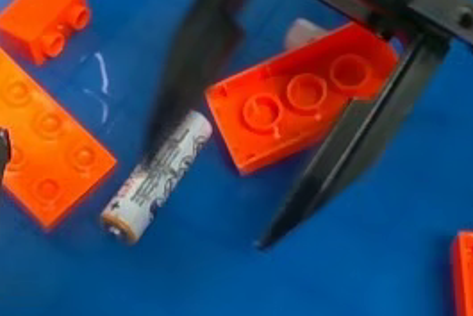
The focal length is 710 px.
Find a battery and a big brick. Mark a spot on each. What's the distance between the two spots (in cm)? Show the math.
Battery: at (156, 175), depth ≈ 21.2 cm
Big brick: at (304, 88), depth ≈ 23.0 cm
Gap across the image ≈ 5.4 cm
Depth gap = 23.0 − 21.2 = 1.8 cm
Total distance = √(gap across the image² + depth gap²) = √(5.4² + 1.8²) = 5.7 cm
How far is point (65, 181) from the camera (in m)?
0.21
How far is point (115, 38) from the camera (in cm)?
26.0
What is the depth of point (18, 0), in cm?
24.7
